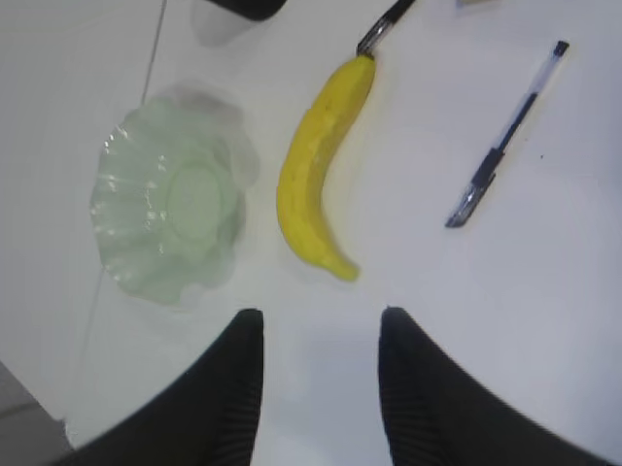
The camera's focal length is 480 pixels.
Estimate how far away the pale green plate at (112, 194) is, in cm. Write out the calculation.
Actual span: about 23.7 cm
Edges: (143, 298), (197, 93)
Apparent span = sqrt((197 - 143)^2 + (298 - 93)^2) = 212 px
Depth = focal length * actual span / apparent span = 480 * 23.7 / 212 = 53.7 cm
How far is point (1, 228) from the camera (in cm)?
82.2
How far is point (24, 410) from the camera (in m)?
1.325
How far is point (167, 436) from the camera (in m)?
0.067
